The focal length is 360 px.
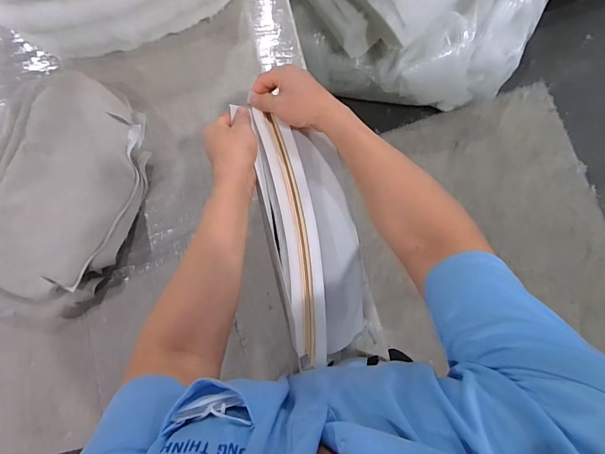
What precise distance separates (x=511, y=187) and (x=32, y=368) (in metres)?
1.655

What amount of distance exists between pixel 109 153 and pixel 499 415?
2.534ft

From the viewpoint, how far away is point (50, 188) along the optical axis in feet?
2.455

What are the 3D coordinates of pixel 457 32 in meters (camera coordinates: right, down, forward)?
(0.499, -0.625, 1.146)

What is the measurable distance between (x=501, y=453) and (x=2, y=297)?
88.9cm

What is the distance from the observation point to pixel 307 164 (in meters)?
0.539

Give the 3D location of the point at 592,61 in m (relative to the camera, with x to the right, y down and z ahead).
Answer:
(1.215, -0.692, 1.494)

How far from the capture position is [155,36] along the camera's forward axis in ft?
2.453

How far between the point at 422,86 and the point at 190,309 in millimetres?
1183

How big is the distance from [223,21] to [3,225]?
63.4 cm

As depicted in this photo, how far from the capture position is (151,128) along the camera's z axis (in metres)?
0.760

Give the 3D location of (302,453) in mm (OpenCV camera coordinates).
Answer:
(0, 157, 246)

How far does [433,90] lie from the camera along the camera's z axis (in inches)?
50.30

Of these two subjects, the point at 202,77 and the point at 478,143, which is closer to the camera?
the point at 202,77

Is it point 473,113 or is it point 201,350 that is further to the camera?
point 473,113

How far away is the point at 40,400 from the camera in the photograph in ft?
2.333

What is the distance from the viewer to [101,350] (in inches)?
28.36

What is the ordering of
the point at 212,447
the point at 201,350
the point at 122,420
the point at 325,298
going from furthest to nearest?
the point at 325,298 > the point at 201,350 > the point at 122,420 > the point at 212,447

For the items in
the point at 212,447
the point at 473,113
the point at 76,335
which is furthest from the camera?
the point at 473,113

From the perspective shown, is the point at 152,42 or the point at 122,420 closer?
the point at 122,420

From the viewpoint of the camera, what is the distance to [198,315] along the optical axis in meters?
0.404

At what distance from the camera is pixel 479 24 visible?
1.146m

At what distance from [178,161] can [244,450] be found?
2.031 feet
